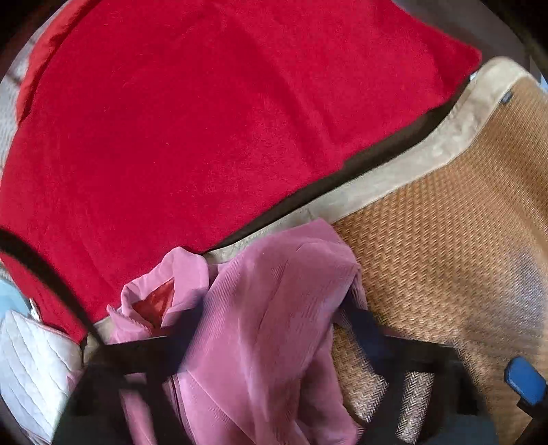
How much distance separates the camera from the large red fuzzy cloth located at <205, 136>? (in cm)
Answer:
23.6 cm
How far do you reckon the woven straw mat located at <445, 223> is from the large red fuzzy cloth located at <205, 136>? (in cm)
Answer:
30.5 cm
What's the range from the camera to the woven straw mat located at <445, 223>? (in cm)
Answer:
17.7 cm
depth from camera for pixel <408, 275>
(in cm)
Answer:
17.5 cm
